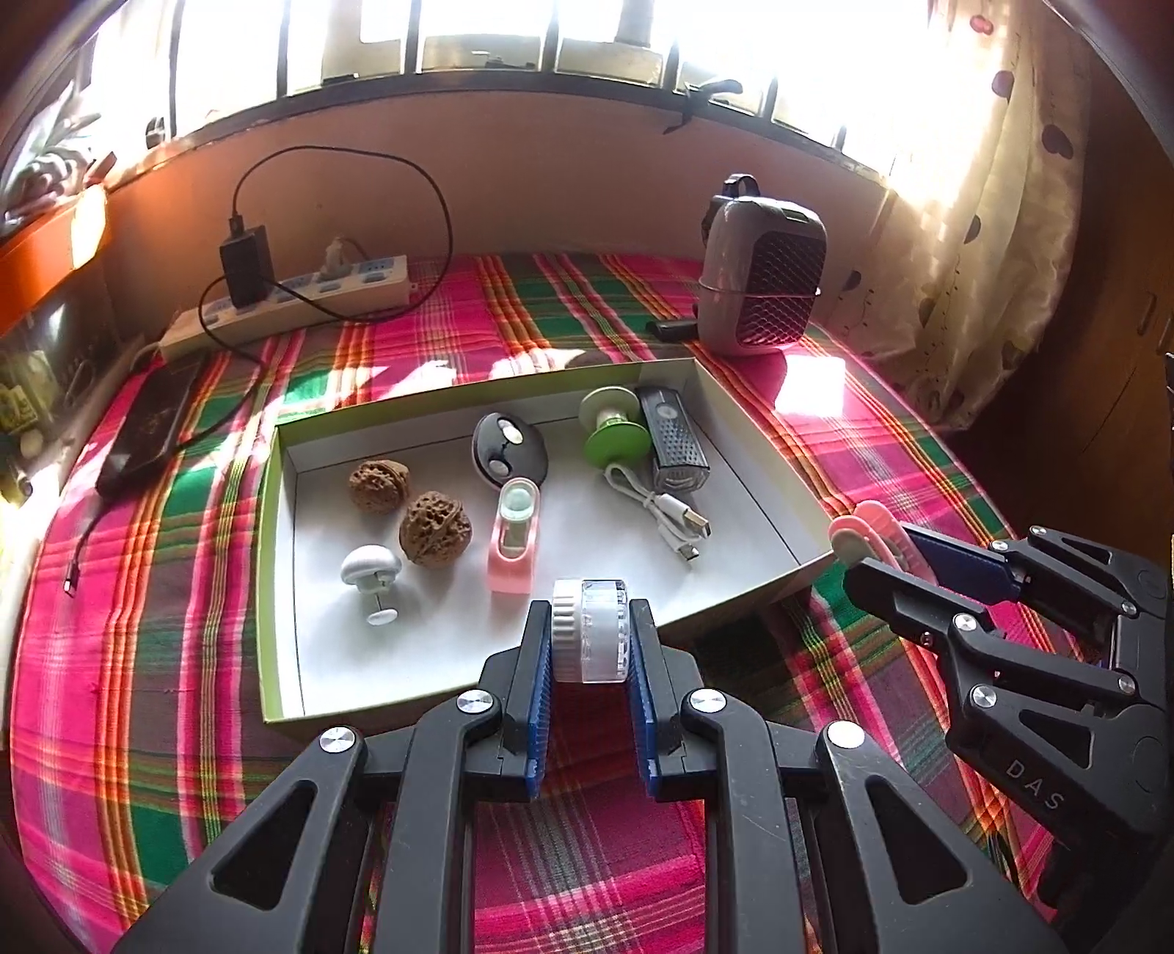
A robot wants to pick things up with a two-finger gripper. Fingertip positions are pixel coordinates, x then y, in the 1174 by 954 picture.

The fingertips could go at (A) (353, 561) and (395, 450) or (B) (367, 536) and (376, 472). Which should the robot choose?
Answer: B

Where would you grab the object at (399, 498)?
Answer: [[336, 518], [434, 484]]

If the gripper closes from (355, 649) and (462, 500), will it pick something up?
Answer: Yes

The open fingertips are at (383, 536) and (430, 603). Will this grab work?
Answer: Yes

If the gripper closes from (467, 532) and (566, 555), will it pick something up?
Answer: No

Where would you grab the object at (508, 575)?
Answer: [[472, 498], [573, 599]]

